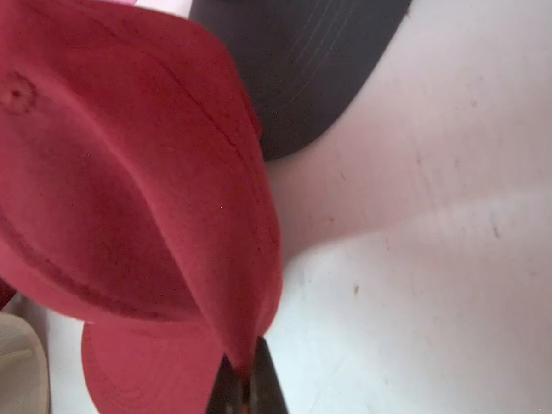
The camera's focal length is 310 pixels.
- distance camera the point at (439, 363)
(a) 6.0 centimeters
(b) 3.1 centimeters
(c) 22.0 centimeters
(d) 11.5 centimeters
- (d)
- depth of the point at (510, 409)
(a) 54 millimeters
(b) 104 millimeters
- (b)
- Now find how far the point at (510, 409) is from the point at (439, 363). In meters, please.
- 0.019 meters
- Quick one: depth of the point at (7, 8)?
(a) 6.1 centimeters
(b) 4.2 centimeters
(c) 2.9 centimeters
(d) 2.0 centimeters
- (a)
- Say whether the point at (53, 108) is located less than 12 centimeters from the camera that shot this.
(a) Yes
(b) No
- (a)
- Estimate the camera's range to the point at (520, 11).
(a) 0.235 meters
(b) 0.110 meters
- (b)
